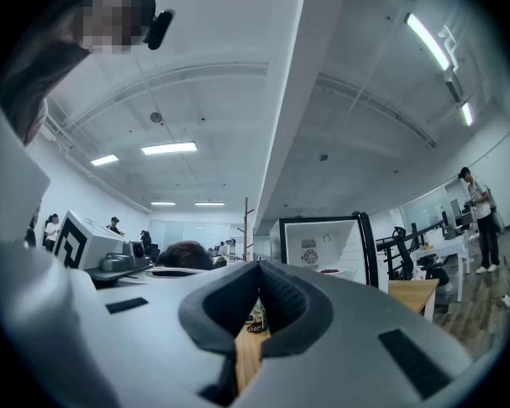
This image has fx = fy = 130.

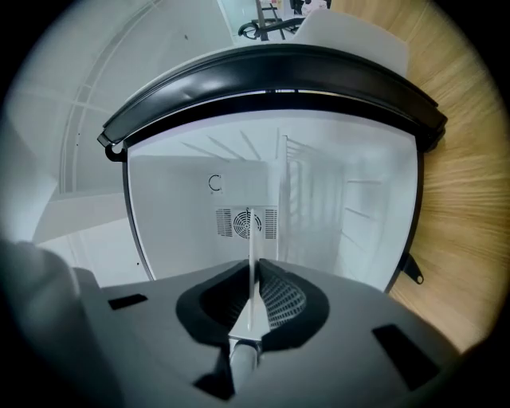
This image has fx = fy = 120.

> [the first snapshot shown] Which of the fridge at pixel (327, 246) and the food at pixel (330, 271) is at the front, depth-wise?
food
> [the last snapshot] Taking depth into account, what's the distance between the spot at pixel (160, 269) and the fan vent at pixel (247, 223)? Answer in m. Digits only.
0.23
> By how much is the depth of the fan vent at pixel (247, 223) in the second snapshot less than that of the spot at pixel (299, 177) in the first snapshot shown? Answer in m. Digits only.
3.34
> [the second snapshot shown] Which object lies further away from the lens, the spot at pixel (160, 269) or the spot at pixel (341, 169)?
spot at pixel (341, 169)
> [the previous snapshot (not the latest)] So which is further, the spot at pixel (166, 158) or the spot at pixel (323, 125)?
spot at pixel (166, 158)
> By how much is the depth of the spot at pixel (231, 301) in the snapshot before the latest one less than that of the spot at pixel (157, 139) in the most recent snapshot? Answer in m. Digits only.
0.05
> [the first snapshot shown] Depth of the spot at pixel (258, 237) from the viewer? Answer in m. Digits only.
5.56
